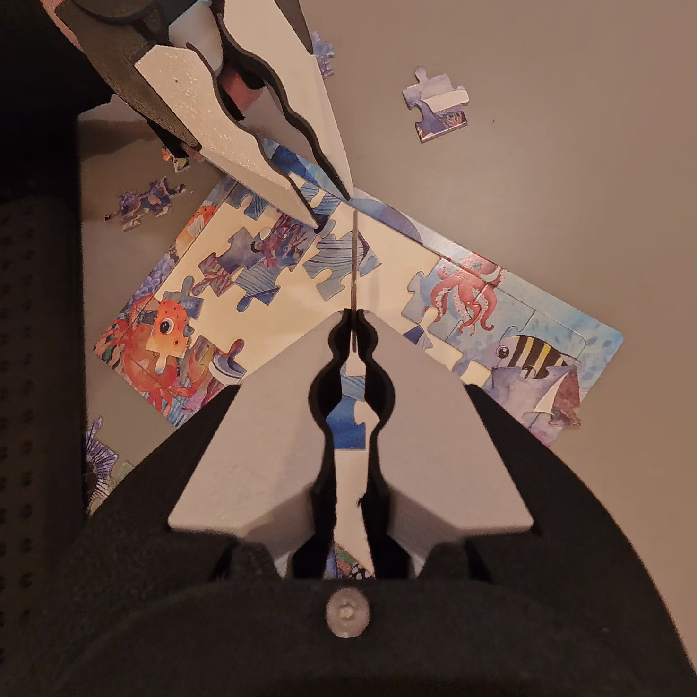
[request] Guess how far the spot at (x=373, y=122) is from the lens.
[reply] Roughly 28.6 centimeters.
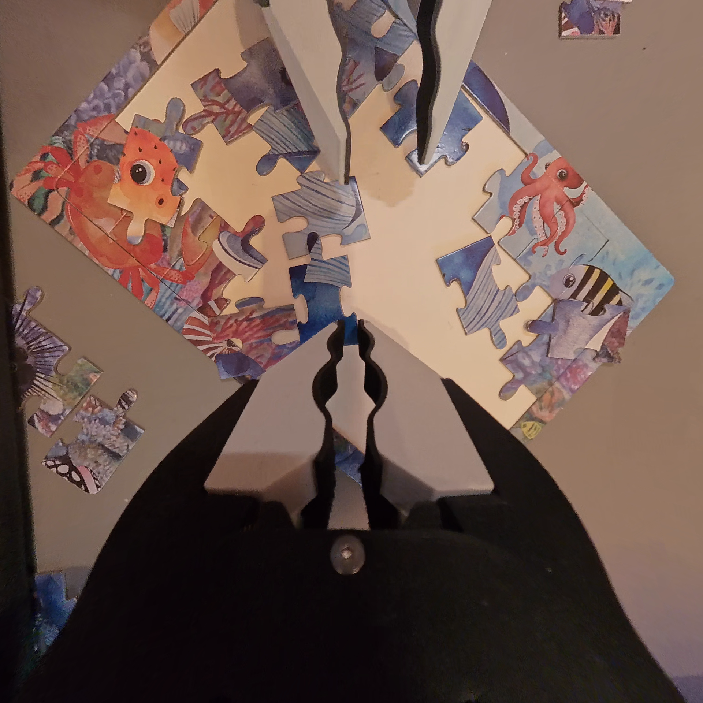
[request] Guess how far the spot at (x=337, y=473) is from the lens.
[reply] Roughly 17.3 centimeters.
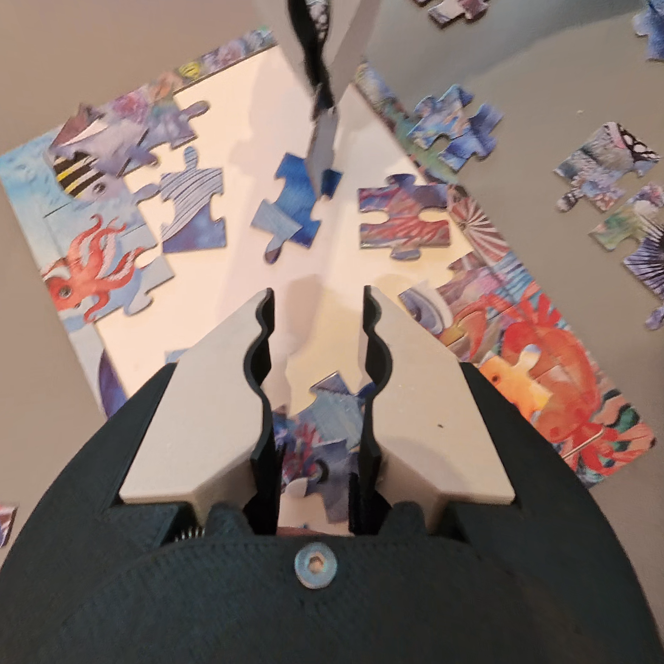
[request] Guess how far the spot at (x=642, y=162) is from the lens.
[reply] Roughly 18.9 centimeters.
